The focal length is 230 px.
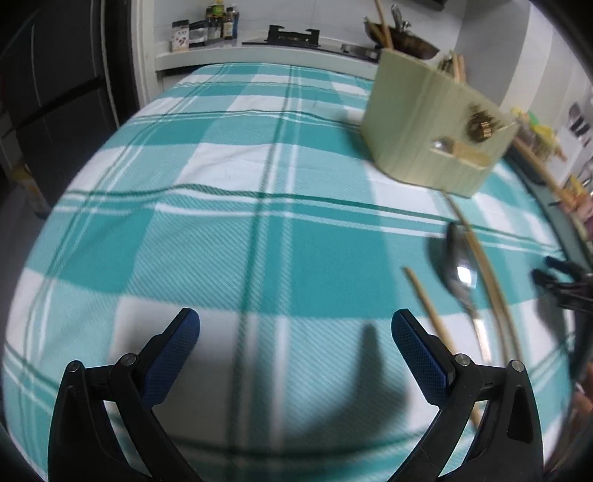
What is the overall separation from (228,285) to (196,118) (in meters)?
0.241

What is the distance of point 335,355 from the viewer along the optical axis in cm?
11.2

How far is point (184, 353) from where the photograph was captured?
8.8 cm

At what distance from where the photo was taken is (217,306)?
0.119 metres

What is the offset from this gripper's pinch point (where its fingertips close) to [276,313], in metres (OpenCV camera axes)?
(-0.010, 0.002, -0.008)

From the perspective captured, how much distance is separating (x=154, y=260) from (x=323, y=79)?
514 millimetres

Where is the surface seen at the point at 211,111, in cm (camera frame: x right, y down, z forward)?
(-11.3, -18.3, 26.1)

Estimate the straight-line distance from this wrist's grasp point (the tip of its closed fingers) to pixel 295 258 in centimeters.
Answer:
3.0

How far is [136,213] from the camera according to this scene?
14.7 centimetres

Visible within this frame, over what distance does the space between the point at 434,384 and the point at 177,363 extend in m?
0.105

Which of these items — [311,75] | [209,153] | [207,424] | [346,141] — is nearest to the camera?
[207,424]

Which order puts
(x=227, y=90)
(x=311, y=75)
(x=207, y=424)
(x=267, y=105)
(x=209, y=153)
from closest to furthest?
(x=207, y=424) < (x=209, y=153) < (x=267, y=105) < (x=227, y=90) < (x=311, y=75)

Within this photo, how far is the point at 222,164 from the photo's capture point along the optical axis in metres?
0.190

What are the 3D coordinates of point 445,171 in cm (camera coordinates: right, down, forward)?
(16.0, -7.8, 19.6)

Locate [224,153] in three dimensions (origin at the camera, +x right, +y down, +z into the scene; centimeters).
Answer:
(-6.7, -8.9, 20.1)

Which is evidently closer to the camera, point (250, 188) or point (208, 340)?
point (208, 340)

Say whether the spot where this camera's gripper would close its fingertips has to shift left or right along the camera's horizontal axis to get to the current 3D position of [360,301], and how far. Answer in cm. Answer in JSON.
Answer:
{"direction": "right", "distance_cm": 4.0}

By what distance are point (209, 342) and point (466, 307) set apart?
0.593 feet

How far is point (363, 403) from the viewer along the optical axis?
97 millimetres

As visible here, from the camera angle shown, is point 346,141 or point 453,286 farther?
point 346,141

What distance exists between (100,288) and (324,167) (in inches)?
8.28

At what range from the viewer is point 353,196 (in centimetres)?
18.7

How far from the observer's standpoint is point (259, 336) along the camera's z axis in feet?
0.371

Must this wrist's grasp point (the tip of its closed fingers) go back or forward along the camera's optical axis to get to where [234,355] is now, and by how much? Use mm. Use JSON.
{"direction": "back", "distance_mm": 25}

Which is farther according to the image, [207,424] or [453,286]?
[453,286]

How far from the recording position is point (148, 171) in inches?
7.00

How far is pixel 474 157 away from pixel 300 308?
235 mm
